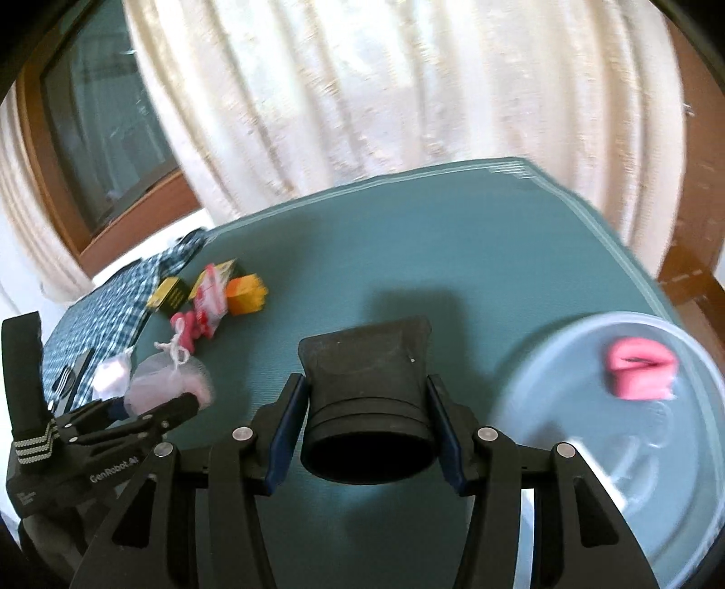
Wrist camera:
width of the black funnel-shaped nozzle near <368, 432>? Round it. approx. 4 centimetres
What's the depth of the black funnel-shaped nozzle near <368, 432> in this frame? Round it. approx. 8 centimetres
